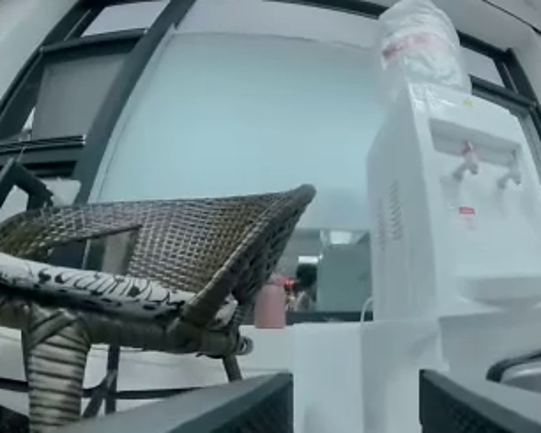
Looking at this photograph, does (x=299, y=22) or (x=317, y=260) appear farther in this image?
(x=299, y=22)

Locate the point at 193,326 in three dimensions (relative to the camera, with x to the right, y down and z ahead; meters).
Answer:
(-0.056, 0.073, 0.180)

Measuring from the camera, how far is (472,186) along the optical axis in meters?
0.39

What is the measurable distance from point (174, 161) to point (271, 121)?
466 millimetres

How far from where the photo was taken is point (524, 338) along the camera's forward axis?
288 millimetres

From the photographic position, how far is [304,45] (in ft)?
4.88

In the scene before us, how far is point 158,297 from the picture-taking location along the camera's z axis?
16.9cm

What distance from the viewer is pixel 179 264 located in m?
0.54

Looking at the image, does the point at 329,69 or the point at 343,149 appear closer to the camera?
the point at 343,149

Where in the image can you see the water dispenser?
[462, 212]

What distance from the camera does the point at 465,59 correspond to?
1594 mm

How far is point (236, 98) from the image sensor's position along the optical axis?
131.6 cm

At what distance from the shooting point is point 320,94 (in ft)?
4.33

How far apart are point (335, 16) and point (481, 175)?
6.120ft

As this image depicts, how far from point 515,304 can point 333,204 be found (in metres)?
0.85

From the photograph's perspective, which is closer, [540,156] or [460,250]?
[460,250]

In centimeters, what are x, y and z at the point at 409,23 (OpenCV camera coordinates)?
(35.1, -56.8, 61.4)
